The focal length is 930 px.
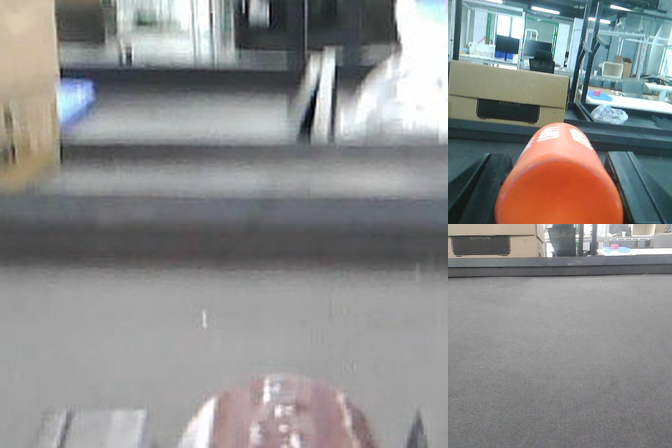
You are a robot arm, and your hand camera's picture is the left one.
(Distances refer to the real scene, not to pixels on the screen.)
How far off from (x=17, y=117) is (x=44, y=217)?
6.14 inches

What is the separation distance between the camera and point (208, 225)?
887 millimetres

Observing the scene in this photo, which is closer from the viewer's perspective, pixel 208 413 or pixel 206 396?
pixel 208 413

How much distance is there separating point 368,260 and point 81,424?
2.566ft

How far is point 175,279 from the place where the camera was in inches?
34.25

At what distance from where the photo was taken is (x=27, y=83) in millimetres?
1027

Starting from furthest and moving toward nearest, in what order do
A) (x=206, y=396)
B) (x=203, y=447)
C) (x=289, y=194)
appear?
1. (x=289, y=194)
2. (x=206, y=396)
3. (x=203, y=447)

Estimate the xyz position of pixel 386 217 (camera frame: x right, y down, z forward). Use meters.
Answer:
(0.150, -0.006, 0.854)

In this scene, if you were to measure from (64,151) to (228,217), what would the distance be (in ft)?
1.086

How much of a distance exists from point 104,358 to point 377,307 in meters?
0.234

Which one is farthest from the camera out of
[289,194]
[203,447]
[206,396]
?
[289,194]

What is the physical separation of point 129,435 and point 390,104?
1.431 m

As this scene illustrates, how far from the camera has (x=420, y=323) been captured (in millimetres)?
768

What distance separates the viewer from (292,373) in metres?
0.708

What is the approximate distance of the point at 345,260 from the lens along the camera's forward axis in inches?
34.52

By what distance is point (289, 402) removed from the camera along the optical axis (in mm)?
114

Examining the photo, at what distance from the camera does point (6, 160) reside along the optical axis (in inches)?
38.87

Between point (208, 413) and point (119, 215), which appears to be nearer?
point (208, 413)

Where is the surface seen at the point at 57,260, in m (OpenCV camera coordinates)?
(-0.162, 0.036, 0.924)

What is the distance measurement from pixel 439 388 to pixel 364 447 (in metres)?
0.593

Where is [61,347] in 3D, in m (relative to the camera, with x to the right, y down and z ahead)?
(-0.132, 0.101, 0.769)

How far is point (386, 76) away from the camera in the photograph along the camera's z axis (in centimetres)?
153.9

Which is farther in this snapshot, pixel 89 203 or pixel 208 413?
pixel 89 203
